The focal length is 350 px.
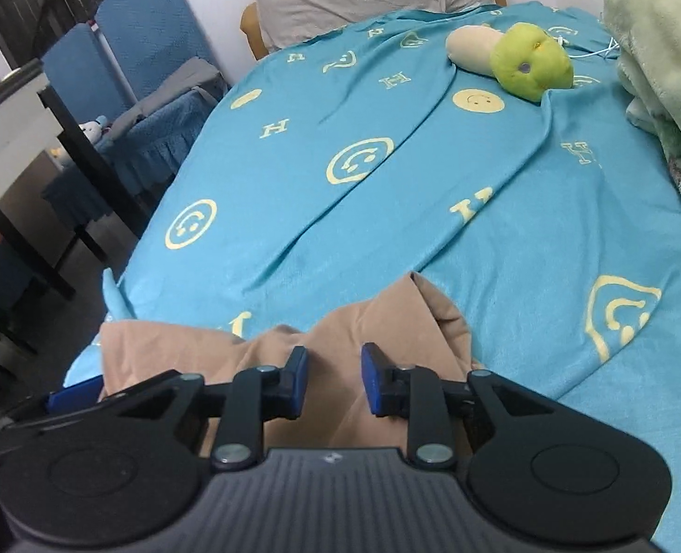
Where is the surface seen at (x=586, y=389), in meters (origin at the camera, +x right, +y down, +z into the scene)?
(0.134, 0.062, 0.146)

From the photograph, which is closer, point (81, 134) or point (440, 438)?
point (440, 438)

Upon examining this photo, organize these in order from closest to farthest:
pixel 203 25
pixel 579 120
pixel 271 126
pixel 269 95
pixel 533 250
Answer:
pixel 533 250
pixel 579 120
pixel 271 126
pixel 269 95
pixel 203 25

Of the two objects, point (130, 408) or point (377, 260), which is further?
point (377, 260)

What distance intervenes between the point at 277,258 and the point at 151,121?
83.9 centimetres

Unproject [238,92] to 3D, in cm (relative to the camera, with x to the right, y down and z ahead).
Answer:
(-22.0, -39.8, 64.9)

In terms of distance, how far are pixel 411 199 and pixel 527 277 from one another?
116 millimetres

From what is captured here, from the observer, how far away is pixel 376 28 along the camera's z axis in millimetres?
660

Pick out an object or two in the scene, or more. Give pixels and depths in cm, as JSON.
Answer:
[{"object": "green-headed plush toy", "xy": [531, 61], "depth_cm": 31.7}]

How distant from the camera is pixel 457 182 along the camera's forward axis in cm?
26.9

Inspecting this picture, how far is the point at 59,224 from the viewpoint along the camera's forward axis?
4.383 feet

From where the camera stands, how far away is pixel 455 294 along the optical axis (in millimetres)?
204

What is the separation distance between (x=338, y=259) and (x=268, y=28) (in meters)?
0.917

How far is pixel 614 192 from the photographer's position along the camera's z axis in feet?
0.768

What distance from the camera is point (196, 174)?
460mm

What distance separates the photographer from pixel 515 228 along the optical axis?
0.744 feet

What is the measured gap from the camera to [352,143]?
361mm

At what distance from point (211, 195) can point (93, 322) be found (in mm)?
988
